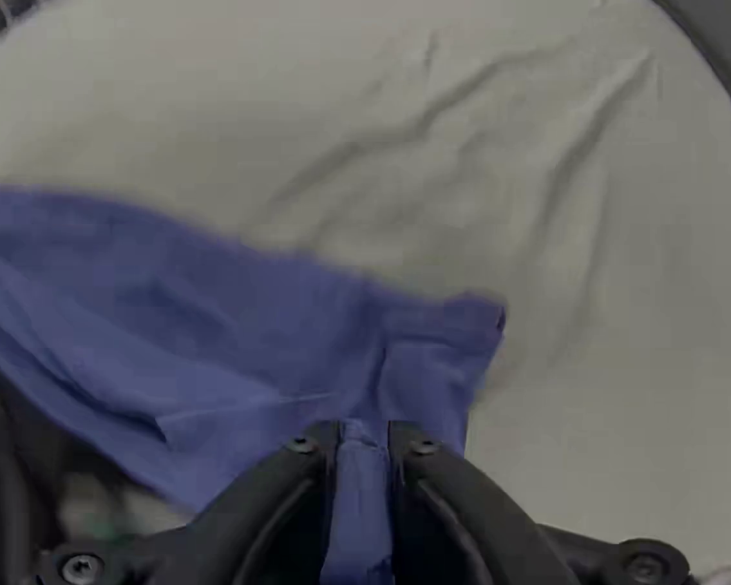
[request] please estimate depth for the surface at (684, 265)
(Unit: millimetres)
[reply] 251 mm
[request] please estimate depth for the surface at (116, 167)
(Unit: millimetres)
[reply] 275 mm
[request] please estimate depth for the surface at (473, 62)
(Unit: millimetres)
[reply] 351 mm
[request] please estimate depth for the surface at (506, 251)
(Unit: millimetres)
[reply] 248 mm
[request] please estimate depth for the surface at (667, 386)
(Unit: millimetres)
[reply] 210 mm
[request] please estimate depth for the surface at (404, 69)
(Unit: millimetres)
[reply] 338 mm
